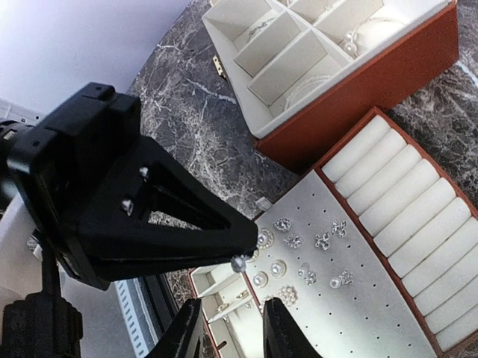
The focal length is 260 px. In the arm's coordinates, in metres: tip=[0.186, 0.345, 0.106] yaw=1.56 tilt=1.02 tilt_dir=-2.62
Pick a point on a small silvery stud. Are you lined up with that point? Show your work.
Small silvery stud: pixel (282, 224)
Going straight down, the gripper lands at: (309, 293)
Gap right in the picture ≈ -0.017 m
Gap up in the picture ≈ 0.049 m
Picture right, in the arm's axes = (cos(yaw), sin(yaw)) = (cos(1.56), sin(1.56)) = (0.011, 1.000)
Picture up, in the arm's axes = (-sin(yaw), cos(yaw)) = (-1.000, 0.011)
Move = gap right × picture right + gap up × picture up = -0.017 × (0.011, 1.000) + 0.049 × (-1.000, 0.011) = (-0.049, -0.016) m
Target = tip + move = (0.186, 0.345) + (-0.049, -0.016) = (0.137, 0.329) m
Length of the move = √((-0.049)² + (-0.016)²) = 0.052 m
Lined up (within 0.02 m)? 0.052 ≥ 0.02, so no
